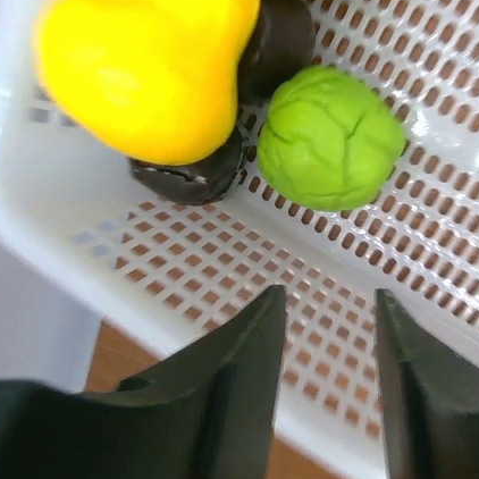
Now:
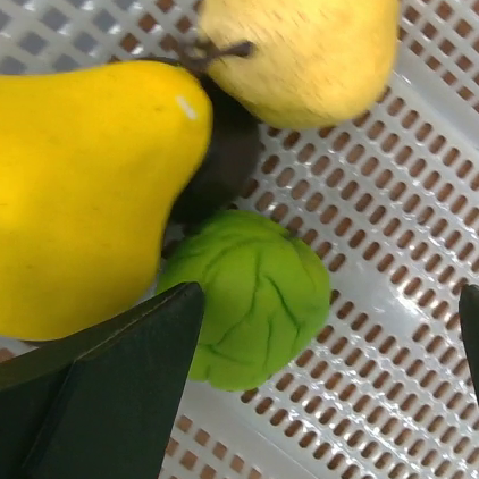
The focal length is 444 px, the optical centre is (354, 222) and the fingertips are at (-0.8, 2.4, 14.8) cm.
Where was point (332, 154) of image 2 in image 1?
[379, 14]
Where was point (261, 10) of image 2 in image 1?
out of view
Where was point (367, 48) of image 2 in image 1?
out of view
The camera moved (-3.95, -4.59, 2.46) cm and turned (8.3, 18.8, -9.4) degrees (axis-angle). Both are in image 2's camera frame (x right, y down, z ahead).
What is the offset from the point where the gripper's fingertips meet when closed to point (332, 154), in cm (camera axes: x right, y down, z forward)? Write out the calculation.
Match in image 1: (379, 14)
Lens distortion: small
Corrected for the turn = (379, 14) rotated by (-8.3, -18.8, 9.4) degrees = (262, 79)
Parallax in y = 79 - 154 = -75 px
Pixels from centre = 79 - 222 = -143 px
Depth = (focal length × move down - pixels from centre × move ahead) / parallax = (444 × (-4.59) - (-143) × 2.46) / (-75) = (-2037.96 - (-351.78)) / (-75) = -1686.18 / (-75) = 22.5 cm
Right of the camera = (x - centre x) × depth / focal length = (332 - 354) × 22.5 / 444 = -1.1 cm
Down from the camera = (y - centre y) × depth / focal length = (154 - 222) × 22.5 / 444 = -3.4 cm
From the fingertips = (right, down, depth) - fingertips = (-1.1, -3.4, 22.5) - (-0.8, 2.4, 14.8) = (-0.3, -5.8, 7.7) cm
Between the fingers? no
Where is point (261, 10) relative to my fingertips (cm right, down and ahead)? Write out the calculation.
Match in image 1: out of view, so can't triangulate
Depth by eye ≈ 13.7 cm
Right of the camera = (x - centre x) × depth / focal length = (261 - 354) × 13.7 / 444 = -2.9 cm
Down from the camera = (y - centre y) × depth / focal length = (10 - 222) × 13.7 / 444 = -6.5 cm
From the fingertips = (right, down, depth) - fingertips = (-2.9, -6.5, 13.7) - (-0.8, 2.4, 14.8) = (-2.1, -8.9, -1.1) cm
Between the fingers? no
